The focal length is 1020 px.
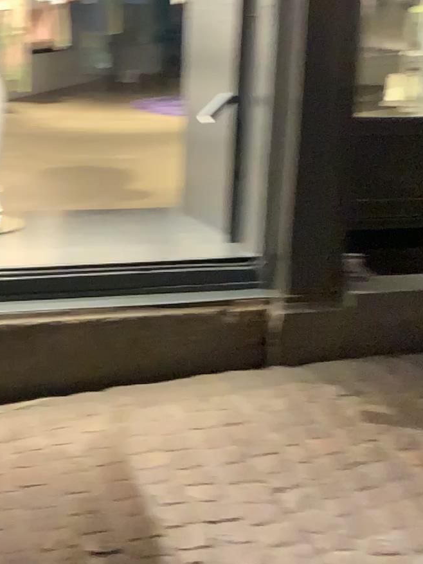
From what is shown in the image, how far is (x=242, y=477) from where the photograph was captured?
2.83 metres

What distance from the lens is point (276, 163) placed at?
3.58m

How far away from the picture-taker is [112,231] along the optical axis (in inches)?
165

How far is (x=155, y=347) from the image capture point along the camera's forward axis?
3.46 m

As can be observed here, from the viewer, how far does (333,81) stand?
3504 mm

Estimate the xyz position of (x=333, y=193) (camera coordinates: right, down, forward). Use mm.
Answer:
(431, -315, 3627)

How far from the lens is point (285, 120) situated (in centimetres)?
355

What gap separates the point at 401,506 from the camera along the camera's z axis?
2668mm

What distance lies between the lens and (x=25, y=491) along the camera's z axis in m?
2.75

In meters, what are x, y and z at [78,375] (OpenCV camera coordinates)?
(-0.44, 0.31, 3.40)

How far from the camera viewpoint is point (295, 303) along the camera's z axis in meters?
3.64
